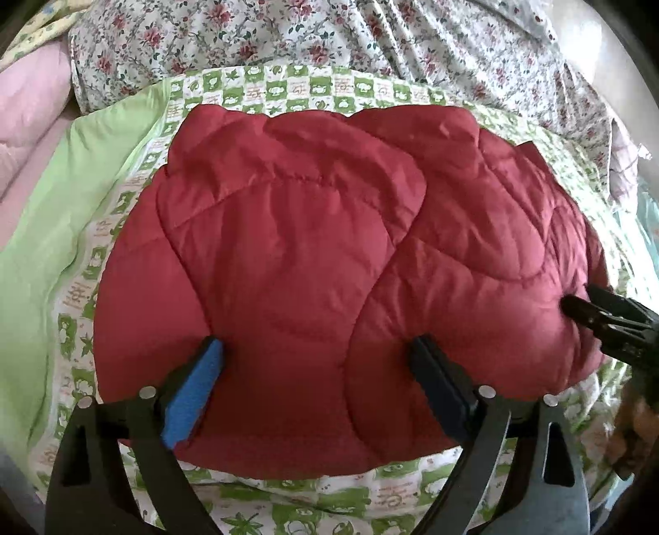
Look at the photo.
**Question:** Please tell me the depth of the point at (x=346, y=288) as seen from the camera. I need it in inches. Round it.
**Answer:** 5 inches.

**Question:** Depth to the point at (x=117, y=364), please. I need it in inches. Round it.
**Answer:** 4 inches.

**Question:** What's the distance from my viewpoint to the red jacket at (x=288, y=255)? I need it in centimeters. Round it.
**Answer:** 12 centimeters.

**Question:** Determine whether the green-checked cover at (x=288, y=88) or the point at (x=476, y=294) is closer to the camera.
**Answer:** The point at (x=476, y=294).

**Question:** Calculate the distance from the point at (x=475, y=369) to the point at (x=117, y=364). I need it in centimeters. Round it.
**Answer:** 18 centimeters.

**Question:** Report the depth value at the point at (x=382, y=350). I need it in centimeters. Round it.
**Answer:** 10 centimeters.

